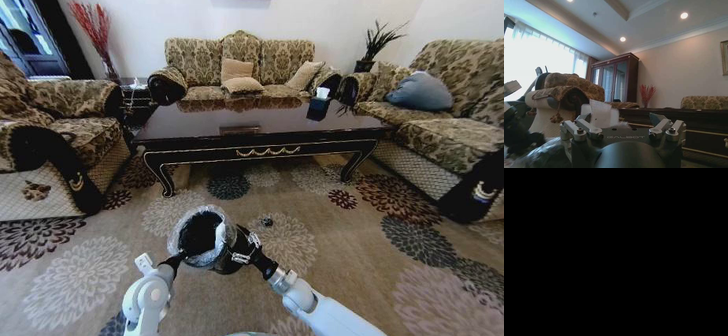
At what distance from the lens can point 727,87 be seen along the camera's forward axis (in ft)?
7.831

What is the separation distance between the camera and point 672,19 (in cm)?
288.1

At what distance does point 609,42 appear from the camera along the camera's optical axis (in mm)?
4022

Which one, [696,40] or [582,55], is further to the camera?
[582,55]

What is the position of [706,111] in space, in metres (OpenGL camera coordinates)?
(0.448, -0.128, -0.662)

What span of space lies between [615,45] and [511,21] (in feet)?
8.527

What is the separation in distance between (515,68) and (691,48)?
3917 millimetres

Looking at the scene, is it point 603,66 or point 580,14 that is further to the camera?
point 603,66

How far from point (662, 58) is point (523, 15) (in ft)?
10.807

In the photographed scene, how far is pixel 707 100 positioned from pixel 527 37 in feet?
13.246

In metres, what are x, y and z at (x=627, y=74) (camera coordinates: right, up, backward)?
(0.344, 0.270, -3.427)

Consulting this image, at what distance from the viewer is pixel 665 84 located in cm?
316.4

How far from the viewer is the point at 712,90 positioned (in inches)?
99.39

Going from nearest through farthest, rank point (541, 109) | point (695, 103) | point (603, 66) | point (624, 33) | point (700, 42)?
point (541, 109) → point (695, 103) → point (700, 42) → point (624, 33) → point (603, 66)

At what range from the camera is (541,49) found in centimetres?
350.2

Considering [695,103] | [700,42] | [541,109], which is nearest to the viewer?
[541,109]

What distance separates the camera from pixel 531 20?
3061 mm

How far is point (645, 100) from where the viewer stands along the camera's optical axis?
10.503 feet

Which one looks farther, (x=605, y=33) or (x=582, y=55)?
(x=582, y=55)

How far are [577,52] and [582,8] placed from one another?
1632 mm

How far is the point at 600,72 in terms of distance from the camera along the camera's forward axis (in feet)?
13.823

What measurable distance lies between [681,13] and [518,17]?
3.495 m

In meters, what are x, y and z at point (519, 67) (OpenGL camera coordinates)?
(-2.160, 0.398, -3.083)
